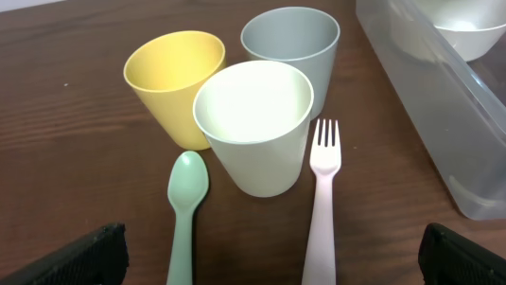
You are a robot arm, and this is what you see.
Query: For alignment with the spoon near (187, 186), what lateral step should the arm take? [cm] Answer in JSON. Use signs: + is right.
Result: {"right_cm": -6.5}
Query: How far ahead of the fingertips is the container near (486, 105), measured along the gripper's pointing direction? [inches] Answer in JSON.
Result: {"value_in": 3.3}
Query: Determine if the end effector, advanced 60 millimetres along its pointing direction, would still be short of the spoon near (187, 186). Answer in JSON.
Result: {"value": true}
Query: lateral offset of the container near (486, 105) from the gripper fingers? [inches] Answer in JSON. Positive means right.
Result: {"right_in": 4.7}
